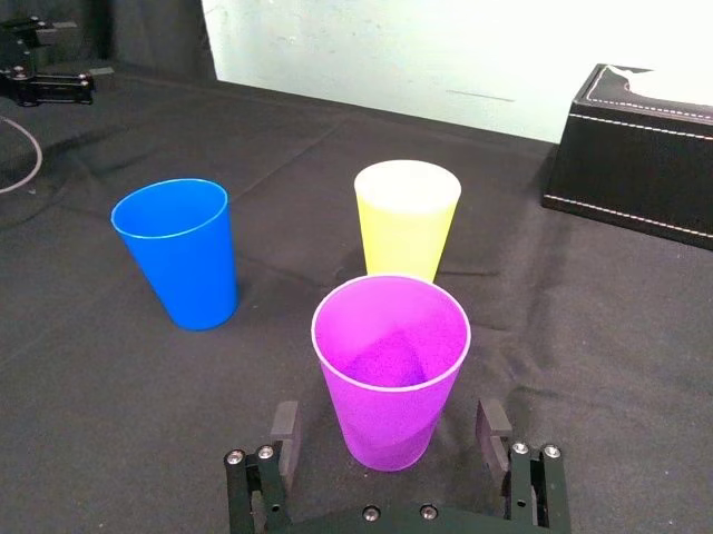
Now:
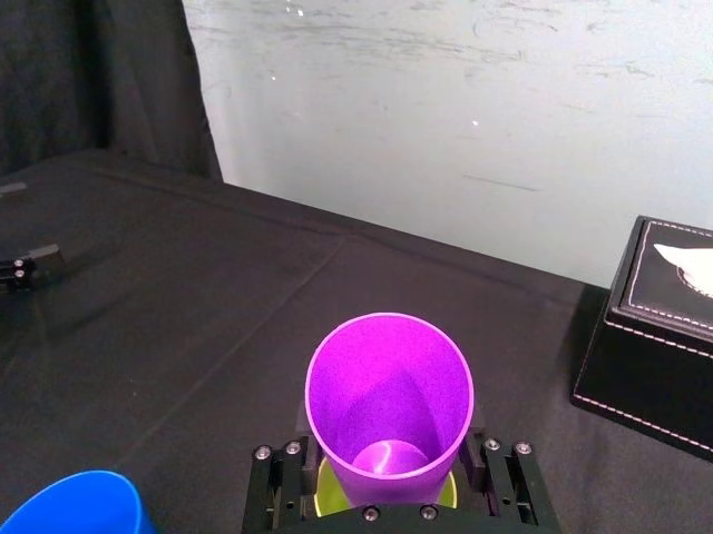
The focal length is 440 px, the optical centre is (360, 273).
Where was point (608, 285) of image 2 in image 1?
hidden
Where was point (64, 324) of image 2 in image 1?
[103, 167]
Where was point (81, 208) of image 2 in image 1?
[98, 97]
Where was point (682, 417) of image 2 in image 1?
[624, 194]
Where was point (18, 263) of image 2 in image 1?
[82, 76]
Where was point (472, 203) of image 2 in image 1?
[455, 117]
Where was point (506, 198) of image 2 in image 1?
[485, 110]
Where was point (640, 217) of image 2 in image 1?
[598, 63]
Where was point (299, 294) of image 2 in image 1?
[312, 148]
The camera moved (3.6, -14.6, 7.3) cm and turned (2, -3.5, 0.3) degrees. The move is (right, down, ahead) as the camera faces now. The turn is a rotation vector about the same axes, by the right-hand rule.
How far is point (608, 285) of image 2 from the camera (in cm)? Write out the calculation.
Match in image 1: hidden, so can't triangulate
Depth ≈ 68.7 cm
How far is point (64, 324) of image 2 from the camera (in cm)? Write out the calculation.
Match in image 1: (103, 167)
Lens distortion: small
Without the rotation = (103, 167) rotated by (-2, 3.5, -0.3) degrees = (139, 188)
Disparity in y = 188 - 324 = -136 px
Pixels from centre = 188 - 273 = -85 px
Depth = (focal length * move down - pixels from centre * move ahead) / disparity = (440 * (-14.6) - (-85) * 7.3) / (-136) = (-6424 - (-620.5)) / (-136) = -5803.5 / (-136) = 42.7 cm
